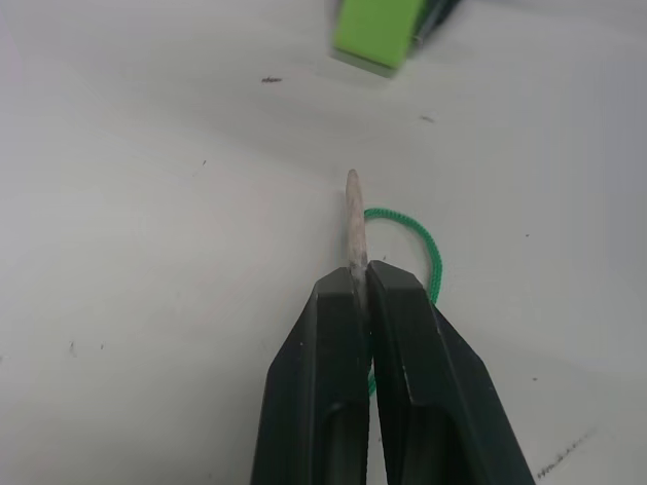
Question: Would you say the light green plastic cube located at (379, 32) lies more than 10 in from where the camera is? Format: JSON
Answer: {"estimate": false}

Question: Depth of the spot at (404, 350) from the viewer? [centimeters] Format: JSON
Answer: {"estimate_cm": 6.4}

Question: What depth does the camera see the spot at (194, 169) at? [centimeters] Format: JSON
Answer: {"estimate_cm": 13.9}

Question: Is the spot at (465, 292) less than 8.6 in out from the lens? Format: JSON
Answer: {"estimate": true}

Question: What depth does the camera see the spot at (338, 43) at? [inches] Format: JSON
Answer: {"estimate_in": 6.3}

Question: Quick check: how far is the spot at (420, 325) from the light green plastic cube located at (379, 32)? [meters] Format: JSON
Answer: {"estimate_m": 0.130}

